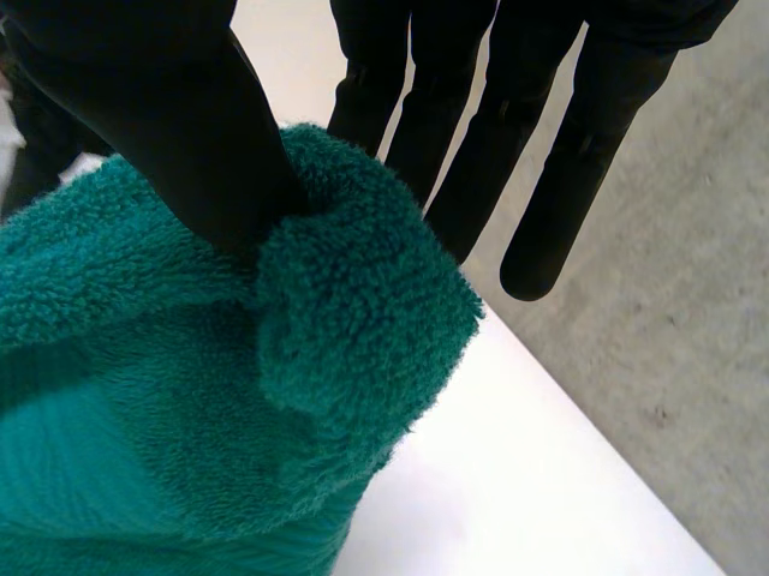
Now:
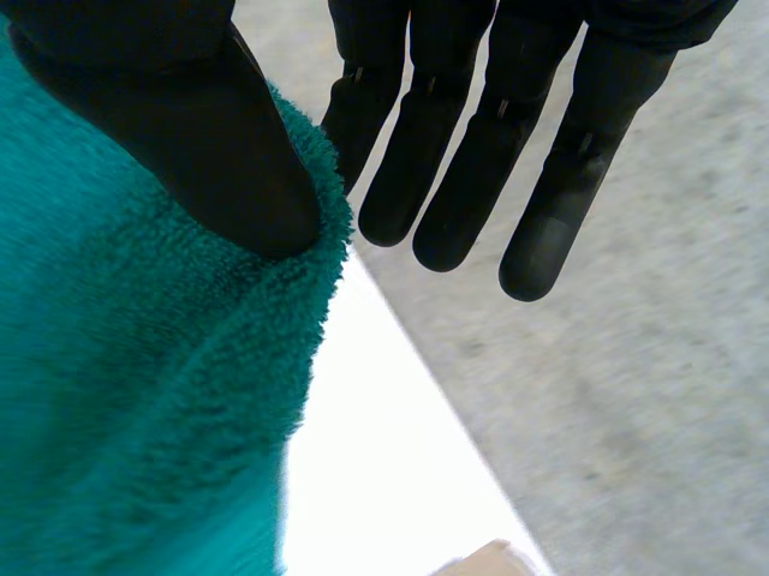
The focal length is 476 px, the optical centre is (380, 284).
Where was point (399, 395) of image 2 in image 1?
[590, 481]
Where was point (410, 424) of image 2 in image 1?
[608, 513]
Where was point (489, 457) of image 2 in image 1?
[707, 541]
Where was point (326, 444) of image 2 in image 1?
[532, 551]
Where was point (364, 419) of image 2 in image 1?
[562, 516]
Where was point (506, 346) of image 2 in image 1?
[700, 414]
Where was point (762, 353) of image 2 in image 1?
out of view
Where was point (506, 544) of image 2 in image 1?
out of view
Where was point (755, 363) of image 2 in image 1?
out of view
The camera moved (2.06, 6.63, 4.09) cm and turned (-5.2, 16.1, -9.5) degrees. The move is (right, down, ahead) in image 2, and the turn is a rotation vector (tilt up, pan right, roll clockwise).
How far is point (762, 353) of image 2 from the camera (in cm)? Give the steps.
Match in image 1: out of view, so can't triangulate
Depth by eye ≈ 47.4 cm
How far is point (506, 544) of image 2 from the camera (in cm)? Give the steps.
Match in image 1: out of view, so can't triangulate
Depth by eye ≈ 36.2 cm
